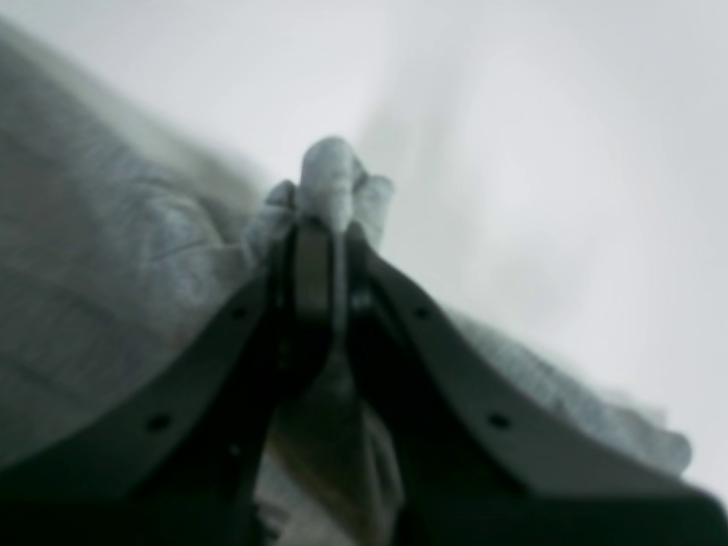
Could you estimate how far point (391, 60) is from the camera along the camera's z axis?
0.223 m

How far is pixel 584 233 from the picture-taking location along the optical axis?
22.3cm

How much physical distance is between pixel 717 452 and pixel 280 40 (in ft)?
0.997

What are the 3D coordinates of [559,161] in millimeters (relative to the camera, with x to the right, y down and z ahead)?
(102, -59, 228)

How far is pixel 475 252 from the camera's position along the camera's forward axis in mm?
213

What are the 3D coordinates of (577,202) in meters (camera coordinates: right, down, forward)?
(0.110, -0.037, 0.226)

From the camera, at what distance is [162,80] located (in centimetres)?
20.2

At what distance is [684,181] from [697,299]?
6.5 cm

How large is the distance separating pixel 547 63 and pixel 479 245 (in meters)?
0.114

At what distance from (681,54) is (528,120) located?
0.107 metres

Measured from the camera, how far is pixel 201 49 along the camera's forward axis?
208 mm

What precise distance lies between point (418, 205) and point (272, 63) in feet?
0.347

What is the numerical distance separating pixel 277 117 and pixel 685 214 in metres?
0.222

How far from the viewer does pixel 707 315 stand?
0.748 feet

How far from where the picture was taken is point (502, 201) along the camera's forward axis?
21.9cm

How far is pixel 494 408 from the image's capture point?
6.3 centimetres

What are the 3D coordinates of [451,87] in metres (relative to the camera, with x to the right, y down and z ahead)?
(0.046, -0.099, 0.226)

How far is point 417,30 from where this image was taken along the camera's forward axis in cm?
22.9
